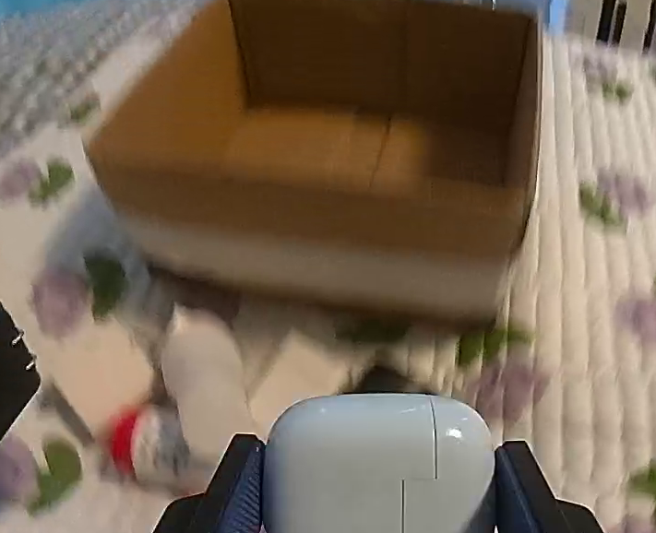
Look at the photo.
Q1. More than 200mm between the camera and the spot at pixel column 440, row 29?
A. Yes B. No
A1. A

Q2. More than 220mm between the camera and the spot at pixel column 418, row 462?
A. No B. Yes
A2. A

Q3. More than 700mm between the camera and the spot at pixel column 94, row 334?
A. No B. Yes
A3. A

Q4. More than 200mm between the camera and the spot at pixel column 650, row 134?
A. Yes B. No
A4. A

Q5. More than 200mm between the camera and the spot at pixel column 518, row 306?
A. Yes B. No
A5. A

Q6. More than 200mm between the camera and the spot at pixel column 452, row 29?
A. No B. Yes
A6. B

